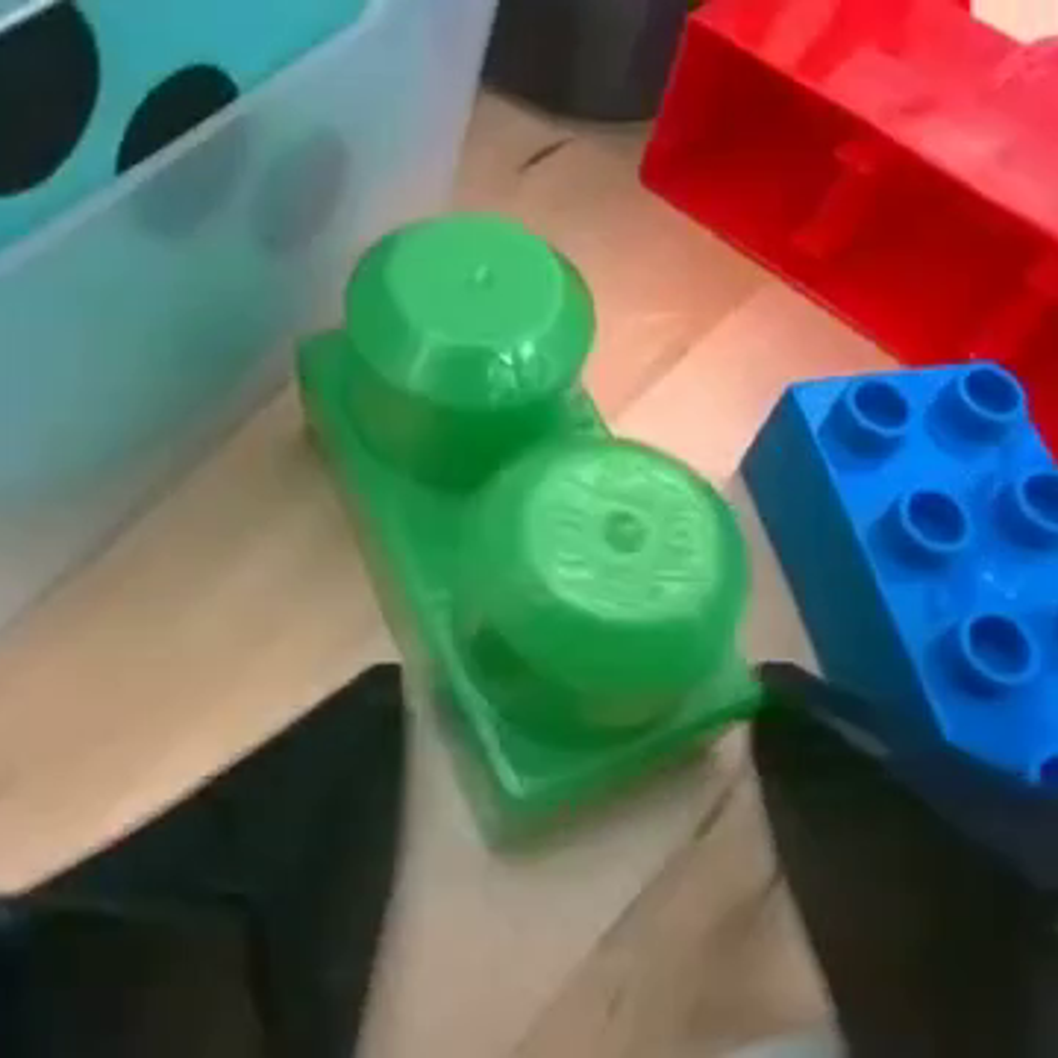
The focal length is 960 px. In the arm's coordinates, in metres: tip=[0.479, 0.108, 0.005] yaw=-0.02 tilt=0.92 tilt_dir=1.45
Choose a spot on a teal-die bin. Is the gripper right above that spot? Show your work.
Teal-die bin: pixel (4, 268)
Spot straight below the gripper: (593, 703)
Gap right in the image ~ -0.058 m
Gap up in the image ~ 0.021 m
Image right, in the arm's axes = (cos(yaw), sin(yaw)) = (cos(-0.02), sin(-0.02)) = (1.000, -0.020)
Image up, in the arm's axes = (-sin(yaw), cos(yaw)) = (0.020, 1.000)
Move = gap right * image right + gap up * image up = -0.058 * (1.000, -0.020) + 0.021 * (0.020, 1.000) = (-0.058, 0.022) m
New position = tip + move = (0.479, 0.108) + (-0.058, 0.022) = (0.421, 0.130) m
Distance to move = sqrt((-0.058)**2 + 0.022**2) = 0.062 m
Lined up (within 0.02 m)? 0.062 >= 0.02, so no
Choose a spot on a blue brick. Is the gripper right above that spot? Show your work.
Blue brick: pixel (1000, 601)
Spot straight below the gripper: (593, 703)
Gap right in the image ~ 0.046 m
Gap up in the image ~ 0.010 m
Image right, in the arm's axes = (cos(yaw), sin(yaw)) = (cos(-0.02), sin(-0.02)) = (1.000, -0.020)
Image up, in the arm's axes = (-sin(yaw), cos(yaw)) = (0.020, 1.000)
Move = gap right * image right + gap up * image up = 0.046 * (1.000, -0.020) + 0.010 * (0.020, 1.000) = (0.046, 0.009) m
New position = tip + move = (0.479, 0.108) + (0.046, 0.009) = (0.525, 0.117) m
Distance to move = sqrt(0.046**2 + 0.009**2) = 0.047 m
Lined up (within 0.02 m)? 0.047 >= 0.02, so no
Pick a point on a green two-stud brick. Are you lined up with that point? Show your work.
Green two-stud brick: pixel (530, 574)
Spot straight below the gripper: (593, 703)
Gap right in the image ~ -0.012 m
Gap up in the image ~ -0.001 m
Image right, in the arm's axes = (cos(yaw), sin(yaw)) = (cos(-0.02), sin(-0.02)) = (1.000, -0.020)
Image up, in the arm's axes = (-sin(yaw), cos(yaw)) = (0.020, 1.000)
Move = gap right * image right + gap up * image up = -0.012 * (1.000, -0.020) + (-0.001) * (0.020, 1.000) = (-0.012, -0.001) m
New position = tip + move = (0.479, 0.108) + (-0.012, -0.001) = (0.467, 0.107) m
Distance to move = sqrt((-0.012)**2 + (-0.001)**2) = 0.012 m
Lined up (within 0.02 m)? 0.012 < 0.02, so yes
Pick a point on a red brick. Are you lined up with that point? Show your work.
Red brick: pixel (1030, 207)
Spot straight below the gripper: (593, 703)
Gap right in the image ~ 0.058 m
Gap up in the image ~ 0.063 m
Image right, in the arm's axes = (cos(yaw), sin(yaw)) = (cos(-0.02), sin(-0.02)) = (1.000, -0.020)
Image up, in the arm's axes = (-sin(yaw), cos(yaw)) = (0.020, 1.000)
Move = gap right * image right + gap up * image up = 0.058 * (1.000, -0.020) + 0.063 * (0.020, 1.000) = (0.059, 0.062) m
New position = tip + move = (0.479, 0.108) + (0.059, 0.062) = (0.538, 0.170) m
Distance to move = sqrt(0.059**2 + 0.062**2) = 0.086 m
Lined up (within 0.02 m)? 0.086 >= 0.02, so no
